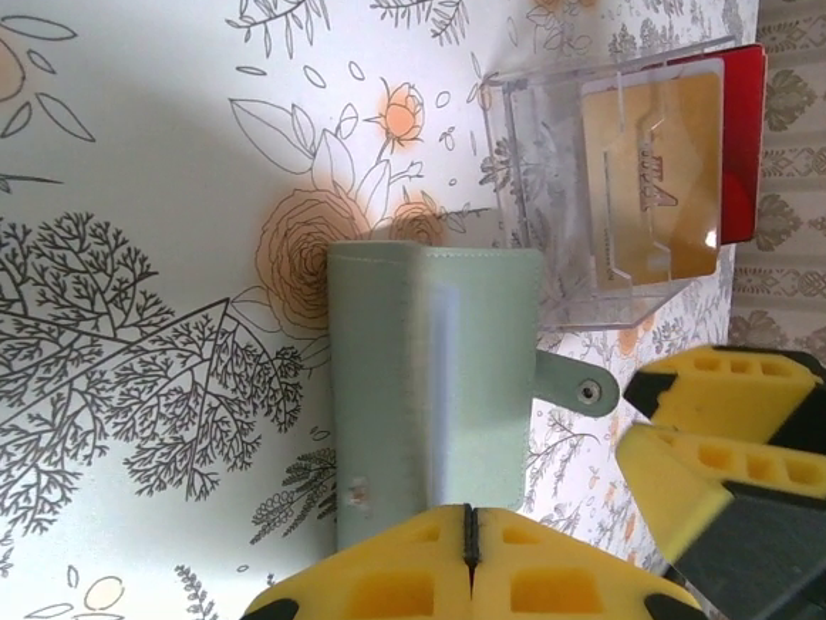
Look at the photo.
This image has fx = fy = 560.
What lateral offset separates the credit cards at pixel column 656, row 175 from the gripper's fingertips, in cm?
Right by 8.0cm.
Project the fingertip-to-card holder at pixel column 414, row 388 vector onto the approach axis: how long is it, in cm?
5.6cm.
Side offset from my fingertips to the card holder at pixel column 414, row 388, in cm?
Left by 1.4cm.
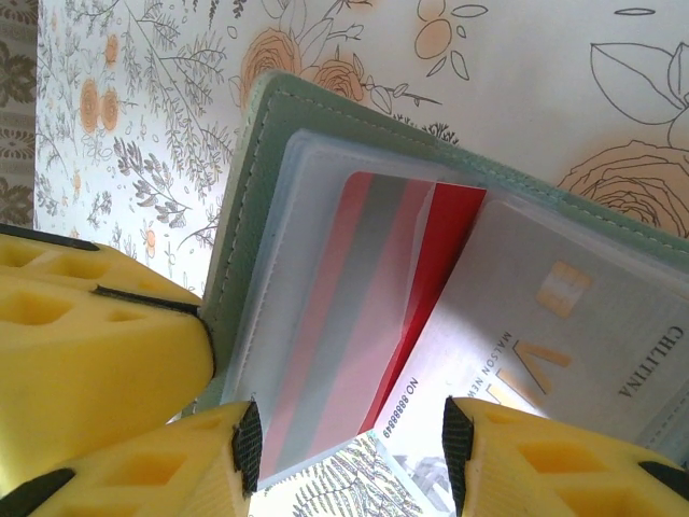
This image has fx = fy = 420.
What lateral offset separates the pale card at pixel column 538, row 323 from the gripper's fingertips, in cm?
Right by 4.5cm.
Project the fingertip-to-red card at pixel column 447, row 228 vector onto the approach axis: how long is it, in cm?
3.4cm.
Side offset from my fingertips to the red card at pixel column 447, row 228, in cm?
Right by 2.5cm.
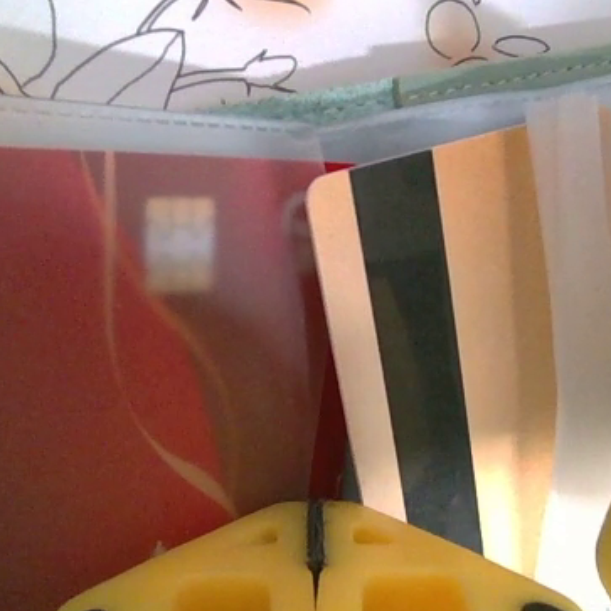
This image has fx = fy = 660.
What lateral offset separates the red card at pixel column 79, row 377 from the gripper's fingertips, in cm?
Left by 2.6cm.
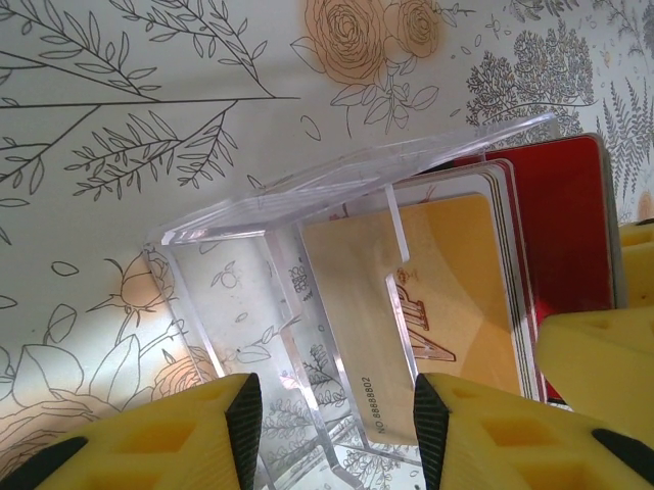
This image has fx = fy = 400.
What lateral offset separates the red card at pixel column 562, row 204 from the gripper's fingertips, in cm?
Right by 5.9cm.
